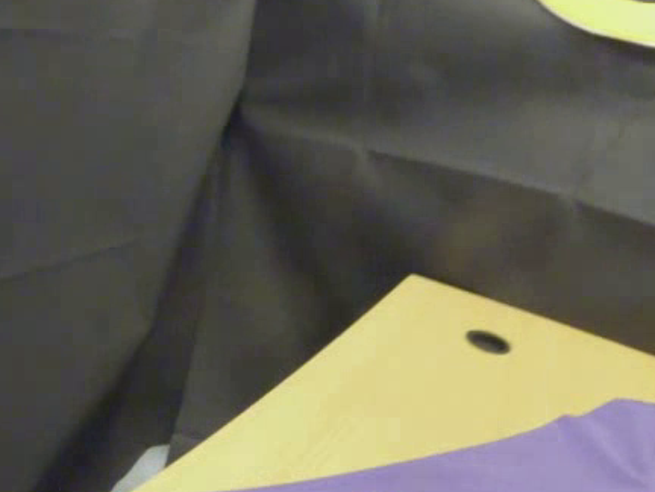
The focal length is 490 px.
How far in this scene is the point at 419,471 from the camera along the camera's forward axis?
0.30m

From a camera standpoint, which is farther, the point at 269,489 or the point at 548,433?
the point at 548,433

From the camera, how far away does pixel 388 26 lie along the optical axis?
785 millimetres

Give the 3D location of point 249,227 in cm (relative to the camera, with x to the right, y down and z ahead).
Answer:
(-16.2, -4.6, 100.2)

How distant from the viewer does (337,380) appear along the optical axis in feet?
1.34

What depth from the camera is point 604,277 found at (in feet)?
2.12

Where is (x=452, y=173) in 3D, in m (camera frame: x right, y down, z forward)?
(0.205, -0.135, 0.766)

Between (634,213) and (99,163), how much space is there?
0.83 metres

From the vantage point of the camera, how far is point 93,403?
2.564 feet

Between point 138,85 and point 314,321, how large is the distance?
0.60 metres

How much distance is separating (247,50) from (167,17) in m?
0.23

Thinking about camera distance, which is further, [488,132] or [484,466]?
[488,132]

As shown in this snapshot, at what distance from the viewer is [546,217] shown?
0.69 meters

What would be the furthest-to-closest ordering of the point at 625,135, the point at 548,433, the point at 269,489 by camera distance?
the point at 625,135, the point at 548,433, the point at 269,489

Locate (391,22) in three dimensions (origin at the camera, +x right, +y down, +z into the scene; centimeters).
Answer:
(12.8, -45.5, 78.1)

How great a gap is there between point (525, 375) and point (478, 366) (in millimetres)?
54

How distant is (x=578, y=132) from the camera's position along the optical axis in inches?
25.58

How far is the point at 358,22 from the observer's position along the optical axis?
31.96 inches

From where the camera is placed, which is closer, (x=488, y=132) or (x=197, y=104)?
(x=488, y=132)

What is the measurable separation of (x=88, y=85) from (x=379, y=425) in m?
0.68

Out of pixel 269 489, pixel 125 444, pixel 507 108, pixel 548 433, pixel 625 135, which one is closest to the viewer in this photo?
pixel 269 489

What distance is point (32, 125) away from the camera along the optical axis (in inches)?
22.86

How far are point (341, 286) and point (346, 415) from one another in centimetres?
54.6
